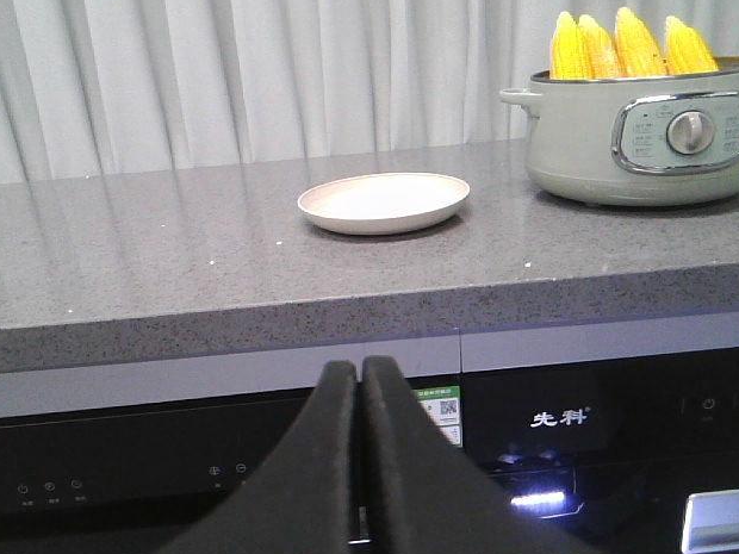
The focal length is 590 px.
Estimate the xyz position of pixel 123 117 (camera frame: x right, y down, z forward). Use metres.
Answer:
(-0.436, -0.283, 1.041)

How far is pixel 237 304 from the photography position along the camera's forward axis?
1.604ft

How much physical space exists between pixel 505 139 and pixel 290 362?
0.723 meters

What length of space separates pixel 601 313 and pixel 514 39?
2.257 feet

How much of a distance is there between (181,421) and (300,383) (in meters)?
0.111

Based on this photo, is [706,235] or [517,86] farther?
[517,86]

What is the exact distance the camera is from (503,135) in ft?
3.575

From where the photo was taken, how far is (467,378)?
0.532 m

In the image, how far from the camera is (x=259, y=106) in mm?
1041

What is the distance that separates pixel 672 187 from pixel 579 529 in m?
0.343

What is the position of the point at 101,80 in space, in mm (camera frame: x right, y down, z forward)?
(-461, -340, 1011)

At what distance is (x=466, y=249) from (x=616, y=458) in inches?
9.36

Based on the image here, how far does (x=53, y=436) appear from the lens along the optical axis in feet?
1.730

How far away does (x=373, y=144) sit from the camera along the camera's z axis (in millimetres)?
1082

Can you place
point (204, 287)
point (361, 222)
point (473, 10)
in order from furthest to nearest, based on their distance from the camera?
point (473, 10) → point (361, 222) → point (204, 287)

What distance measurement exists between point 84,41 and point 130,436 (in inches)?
30.55

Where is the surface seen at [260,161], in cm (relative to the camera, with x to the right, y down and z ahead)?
(-20.0, -21.2, 108.0)

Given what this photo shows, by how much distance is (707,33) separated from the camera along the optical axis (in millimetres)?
1022

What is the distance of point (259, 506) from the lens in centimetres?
7.0

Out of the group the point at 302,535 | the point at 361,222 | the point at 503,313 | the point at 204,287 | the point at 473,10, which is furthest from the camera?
the point at 473,10

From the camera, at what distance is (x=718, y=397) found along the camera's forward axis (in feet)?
1.811

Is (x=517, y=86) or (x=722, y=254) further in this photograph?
(x=517, y=86)

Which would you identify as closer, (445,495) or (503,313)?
(445,495)
